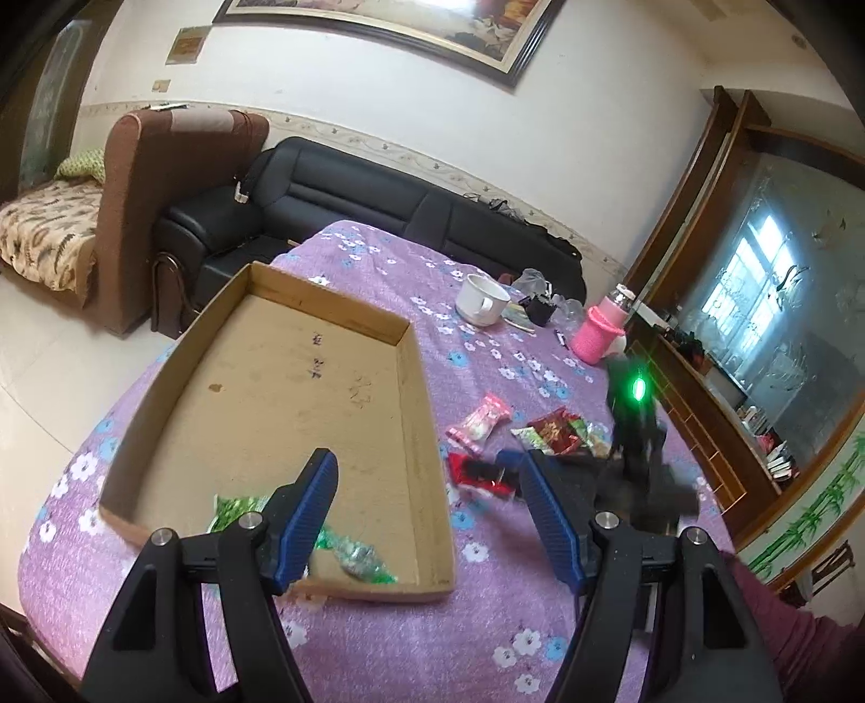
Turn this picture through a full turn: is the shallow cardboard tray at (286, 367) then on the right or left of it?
left

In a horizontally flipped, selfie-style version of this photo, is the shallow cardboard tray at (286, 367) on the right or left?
right

